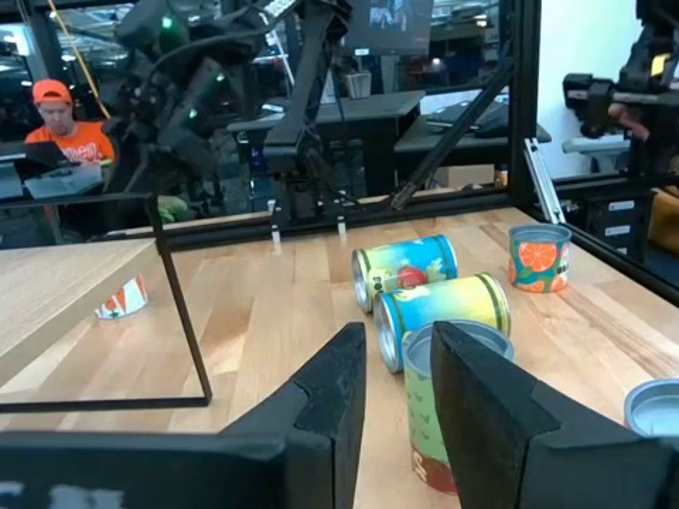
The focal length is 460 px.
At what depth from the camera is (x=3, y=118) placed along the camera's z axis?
3.239m

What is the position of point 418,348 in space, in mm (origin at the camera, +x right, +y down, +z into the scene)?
(48, 57, 276)

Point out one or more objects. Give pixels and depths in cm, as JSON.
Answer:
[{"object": "person", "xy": [58, 127], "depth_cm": 242.1}, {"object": "cans", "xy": [442, 306], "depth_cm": 36.7}]

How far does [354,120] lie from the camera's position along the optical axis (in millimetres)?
1082

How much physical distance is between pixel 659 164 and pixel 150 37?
78.6 centimetres

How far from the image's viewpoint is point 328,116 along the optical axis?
112.3 cm

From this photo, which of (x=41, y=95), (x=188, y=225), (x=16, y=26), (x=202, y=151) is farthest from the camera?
(x=16, y=26)

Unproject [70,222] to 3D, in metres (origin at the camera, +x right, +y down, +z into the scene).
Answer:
(-1.577, -0.186, 2.713)

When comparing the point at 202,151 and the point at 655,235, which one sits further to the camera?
the point at 655,235

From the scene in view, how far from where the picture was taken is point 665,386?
216 millimetres

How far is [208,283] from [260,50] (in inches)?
12.43

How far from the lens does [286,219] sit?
0.752 m

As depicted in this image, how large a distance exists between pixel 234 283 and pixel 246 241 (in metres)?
0.171

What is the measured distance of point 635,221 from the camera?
0.770 meters

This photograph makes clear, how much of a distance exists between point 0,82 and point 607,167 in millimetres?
3744

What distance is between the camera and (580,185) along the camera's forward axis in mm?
754

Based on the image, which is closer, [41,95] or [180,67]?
[180,67]

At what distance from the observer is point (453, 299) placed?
1.221 feet
